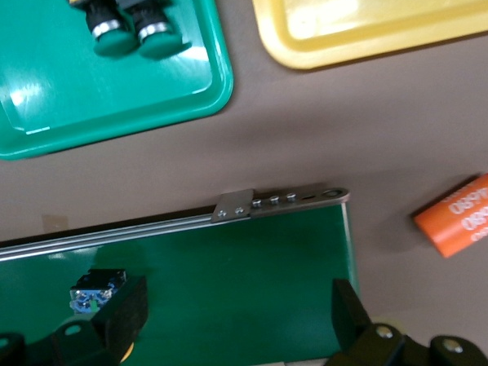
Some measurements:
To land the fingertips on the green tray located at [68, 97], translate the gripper 18 cm to the left, 12 cm up and 16 cm forward.
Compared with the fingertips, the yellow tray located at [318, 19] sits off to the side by 6 cm to the right.
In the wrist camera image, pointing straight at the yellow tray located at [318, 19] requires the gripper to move up.
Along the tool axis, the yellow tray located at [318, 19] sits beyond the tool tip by 13 cm.
